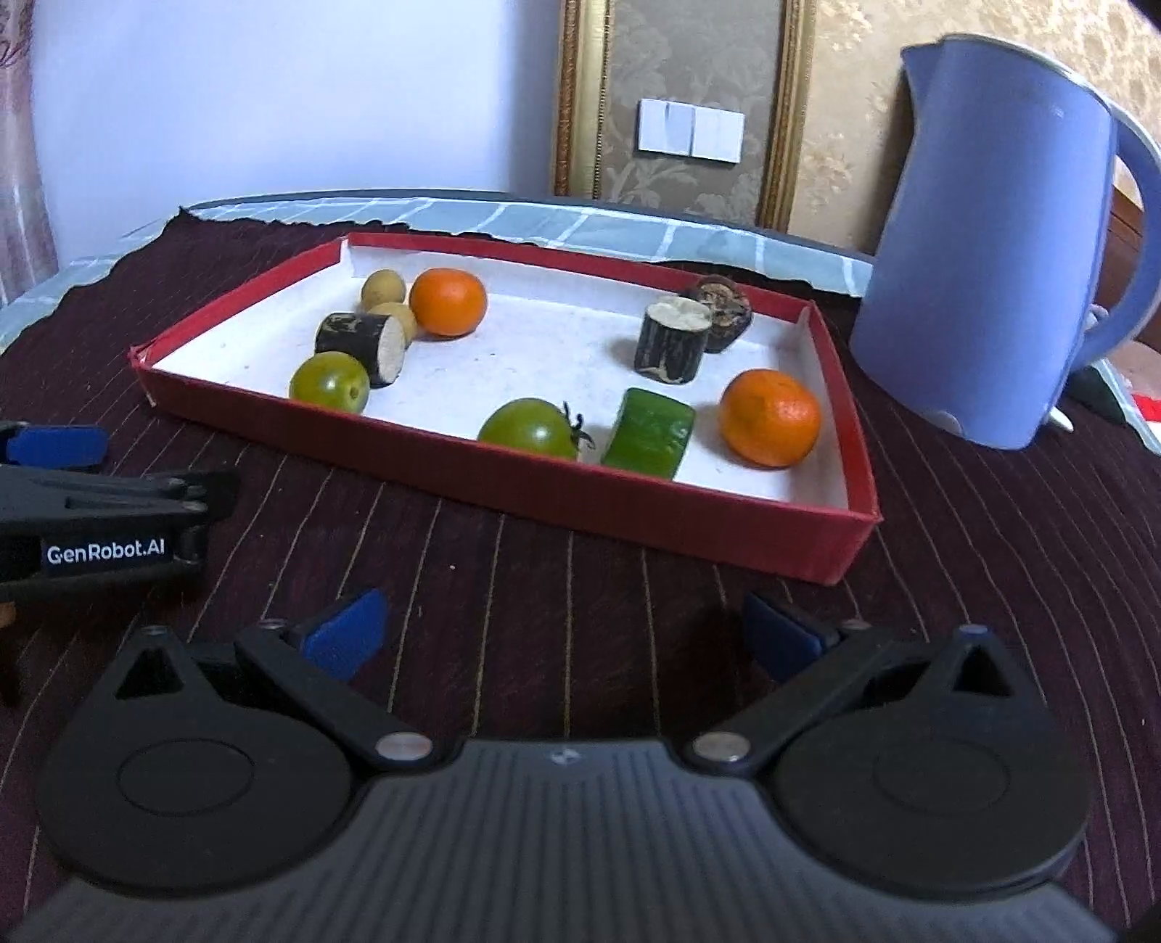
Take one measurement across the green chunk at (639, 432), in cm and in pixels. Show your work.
True size ≈ 2.6 cm
Opposite edges: (615, 424), (685, 448)
Size in the image = √((685 - 615)² + (448 - 424)²) = 74 px
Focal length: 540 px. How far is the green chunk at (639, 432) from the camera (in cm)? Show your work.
Depth = focal length × true size / size in the image = 540 × 2.6 / 74 = 19.0 cm
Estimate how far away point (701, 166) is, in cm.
78.1
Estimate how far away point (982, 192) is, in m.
0.191
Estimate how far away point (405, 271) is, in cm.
34.2
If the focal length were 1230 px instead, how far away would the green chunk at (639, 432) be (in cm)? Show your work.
Depth = focal length × true size / size in the image = 1230 × 2.6 / 74 = 43.2 cm
